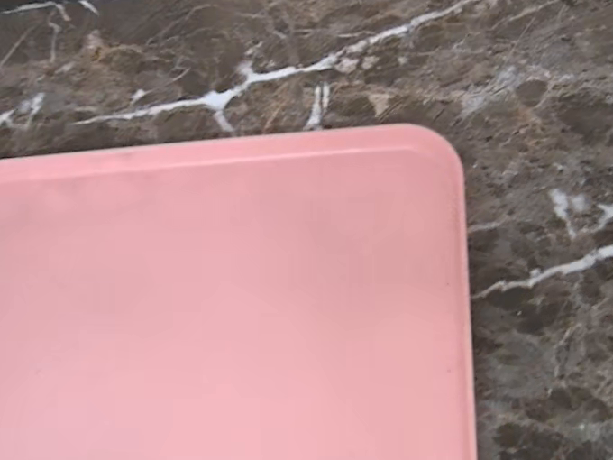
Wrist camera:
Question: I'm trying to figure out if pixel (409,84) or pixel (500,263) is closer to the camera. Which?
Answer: Pixel (500,263)

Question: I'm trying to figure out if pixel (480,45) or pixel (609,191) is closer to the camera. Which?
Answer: Pixel (609,191)

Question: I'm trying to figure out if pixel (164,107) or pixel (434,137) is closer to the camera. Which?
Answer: Pixel (434,137)

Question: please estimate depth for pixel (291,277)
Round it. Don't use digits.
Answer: Thirteen inches

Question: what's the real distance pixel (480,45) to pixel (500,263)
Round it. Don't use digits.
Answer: Five inches

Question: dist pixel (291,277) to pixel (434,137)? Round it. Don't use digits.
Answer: Four inches

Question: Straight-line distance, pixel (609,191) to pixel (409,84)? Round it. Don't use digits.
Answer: Five inches

